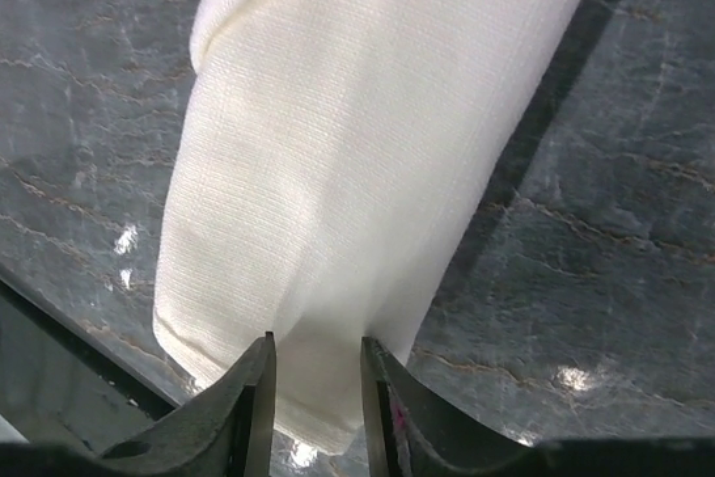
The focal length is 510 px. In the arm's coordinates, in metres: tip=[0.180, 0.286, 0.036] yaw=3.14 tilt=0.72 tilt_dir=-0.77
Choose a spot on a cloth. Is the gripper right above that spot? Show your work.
Cloth: pixel (363, 91)
Spot straight below the gripper: (326, 344)
Offset right in the picture ≈ 0.009 m
Offset up in the picture ≈ 0.071 m
Picture right, in the arm's axes = (cos(yaw), sin(yaw)) = (cos(3.14), sin(3.14)) = (-1.000, 0.002)
Picture up, in the arm's axes = (-sin(yaw), cos(yaw)) = (-0.002, -1.000)
Move = offset right × picture right + offset up × picture up = 0.009 × (-1.000, 0.002) + 0.071 × (-0.002, -1.000) = (-0.009, -0.071) m
Goal = tip + move = (0.180, 0.286) + (-0.009, -0.071) = (0.171, 0.215) m
Length of the move = √((-0.009)² + (-0.071)²) = 0.072 m
Lined up (within 0.02 m)? 0.072 ≥ 0.02, so no
